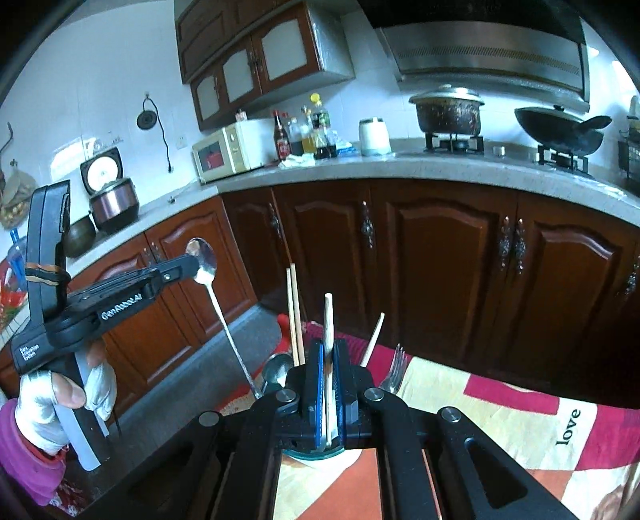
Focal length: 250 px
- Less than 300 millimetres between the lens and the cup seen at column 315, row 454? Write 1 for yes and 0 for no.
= 1
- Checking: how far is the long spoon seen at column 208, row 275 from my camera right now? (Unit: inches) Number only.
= 8.5
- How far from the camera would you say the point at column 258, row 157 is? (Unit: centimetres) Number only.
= 118.8
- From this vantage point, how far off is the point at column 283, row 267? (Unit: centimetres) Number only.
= 108.7
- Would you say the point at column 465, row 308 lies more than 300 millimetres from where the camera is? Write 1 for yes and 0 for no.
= 1
